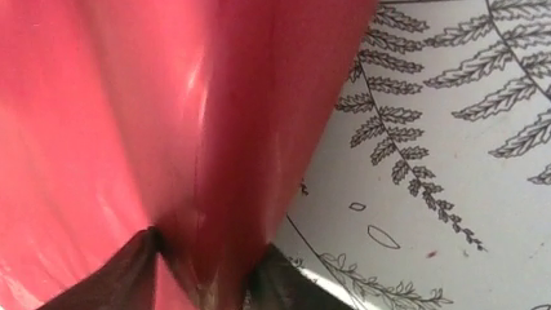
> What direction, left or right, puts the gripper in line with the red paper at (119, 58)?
left
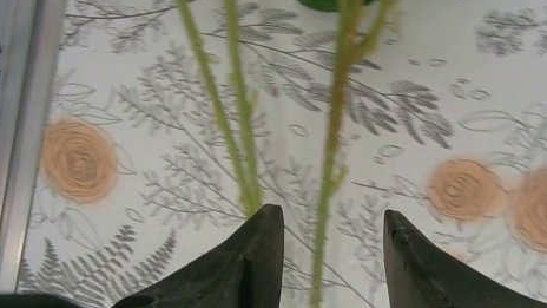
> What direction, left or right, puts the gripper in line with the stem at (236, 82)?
left
